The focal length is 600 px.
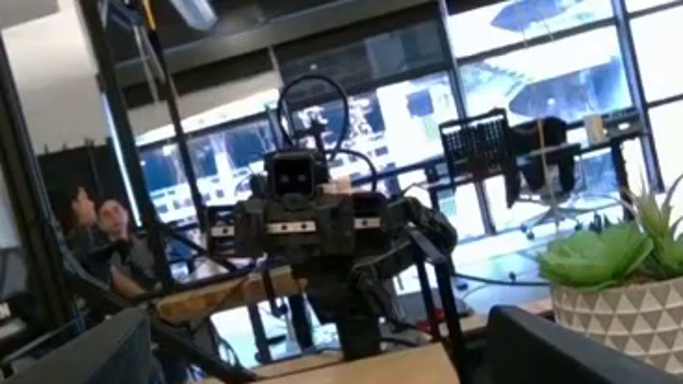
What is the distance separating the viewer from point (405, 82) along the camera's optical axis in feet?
10.504

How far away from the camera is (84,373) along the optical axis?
74 millimetres

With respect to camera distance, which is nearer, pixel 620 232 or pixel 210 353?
pixel 620 232

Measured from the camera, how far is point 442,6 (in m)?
3.232

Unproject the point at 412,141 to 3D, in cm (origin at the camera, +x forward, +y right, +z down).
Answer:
(319.9, 35.5, -25.2)

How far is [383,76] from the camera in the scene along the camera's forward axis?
317.7 centimetres

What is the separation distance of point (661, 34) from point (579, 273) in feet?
11.419

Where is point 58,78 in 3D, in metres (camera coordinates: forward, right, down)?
(2.449, -1.185, -0.475)

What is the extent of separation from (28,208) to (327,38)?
101.53 inches

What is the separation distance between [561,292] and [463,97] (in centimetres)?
286.0

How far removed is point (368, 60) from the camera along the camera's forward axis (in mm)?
3162

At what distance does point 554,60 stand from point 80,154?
248.0 cm

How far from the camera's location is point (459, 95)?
3.273 metres

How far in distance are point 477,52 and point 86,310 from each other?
293.0cm

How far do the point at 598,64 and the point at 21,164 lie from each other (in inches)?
131.72

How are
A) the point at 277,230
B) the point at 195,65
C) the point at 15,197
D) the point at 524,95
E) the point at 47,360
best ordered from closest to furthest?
1. the point at 47,360
2. the point at 277,230
3. the point at 15,197
4. the point at 195,65
5. the point at 524,95

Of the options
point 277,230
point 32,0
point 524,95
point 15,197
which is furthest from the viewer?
point 524,95

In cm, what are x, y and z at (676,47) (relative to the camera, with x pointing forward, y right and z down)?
(356.2, 181.0, -77.9)

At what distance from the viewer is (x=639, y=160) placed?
3482 mm

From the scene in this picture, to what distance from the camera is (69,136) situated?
2438mm

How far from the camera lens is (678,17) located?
11.669 feet

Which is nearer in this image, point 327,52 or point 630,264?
point 630,264

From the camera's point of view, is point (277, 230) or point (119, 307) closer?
point (277, 230)
